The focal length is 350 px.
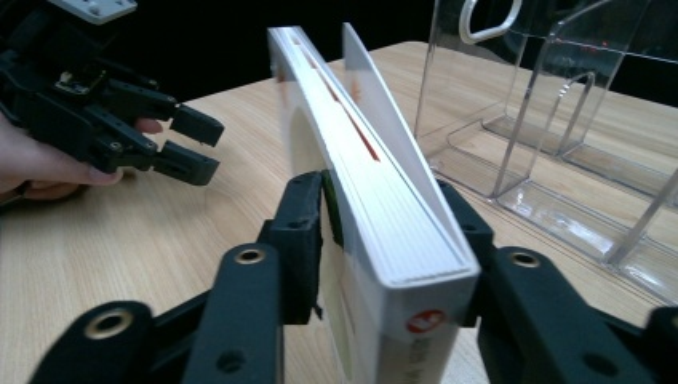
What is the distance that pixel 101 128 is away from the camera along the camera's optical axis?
0.21 meters

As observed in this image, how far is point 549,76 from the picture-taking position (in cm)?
20.6

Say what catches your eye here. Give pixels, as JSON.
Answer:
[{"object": "book", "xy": [352, 136]}]

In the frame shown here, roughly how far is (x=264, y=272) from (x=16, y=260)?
259 millimetres

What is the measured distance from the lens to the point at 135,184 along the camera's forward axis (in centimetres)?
29.2

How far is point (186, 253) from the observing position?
230mm

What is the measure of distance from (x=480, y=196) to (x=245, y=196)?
0.18 metres

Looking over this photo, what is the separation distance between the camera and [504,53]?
315mm

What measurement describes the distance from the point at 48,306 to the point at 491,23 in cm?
37.1

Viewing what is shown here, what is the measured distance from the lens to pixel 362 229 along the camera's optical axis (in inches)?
2.96

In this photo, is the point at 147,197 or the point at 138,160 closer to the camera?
the point at 138,160

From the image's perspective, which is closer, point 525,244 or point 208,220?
point 525,244

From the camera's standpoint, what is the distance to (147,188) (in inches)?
11.32

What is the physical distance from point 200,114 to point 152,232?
10.7 centimetres

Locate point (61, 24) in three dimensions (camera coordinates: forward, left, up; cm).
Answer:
(19.4, 15.6, 9.4)

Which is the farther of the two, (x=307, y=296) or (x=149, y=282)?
(x=149, y=282)

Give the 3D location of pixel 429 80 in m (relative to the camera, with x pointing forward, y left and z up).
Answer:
(0.264, -0.069, 0.084)

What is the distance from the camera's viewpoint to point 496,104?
0.35 m
